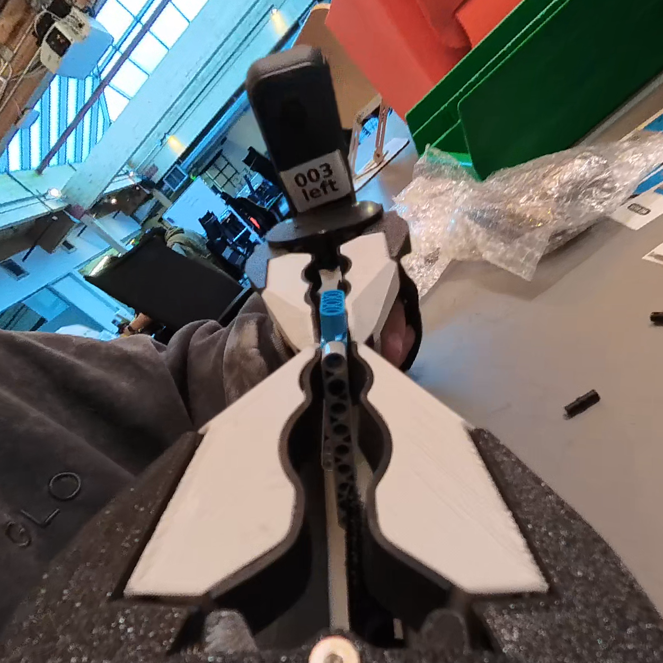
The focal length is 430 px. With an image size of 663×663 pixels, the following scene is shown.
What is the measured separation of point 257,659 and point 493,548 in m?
0.04

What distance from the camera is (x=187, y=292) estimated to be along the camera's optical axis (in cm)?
137.0

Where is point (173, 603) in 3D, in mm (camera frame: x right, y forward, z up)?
(-23, 58, -40)

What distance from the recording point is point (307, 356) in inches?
4.83

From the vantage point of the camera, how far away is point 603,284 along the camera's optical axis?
0.846ft

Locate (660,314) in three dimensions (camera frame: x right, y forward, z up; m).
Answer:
(0.160, 0.208, 0.006)

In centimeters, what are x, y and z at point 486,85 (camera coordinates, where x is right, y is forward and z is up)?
(13.1, 39.3, 20.1)

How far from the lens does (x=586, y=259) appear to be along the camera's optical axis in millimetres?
288

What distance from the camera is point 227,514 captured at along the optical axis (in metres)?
0.07

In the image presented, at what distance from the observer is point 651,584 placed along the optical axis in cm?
13.2

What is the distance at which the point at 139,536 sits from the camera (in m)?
0.07

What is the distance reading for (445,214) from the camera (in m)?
0.43

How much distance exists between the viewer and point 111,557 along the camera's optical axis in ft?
0.21

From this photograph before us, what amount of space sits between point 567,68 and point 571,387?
316 millimetres
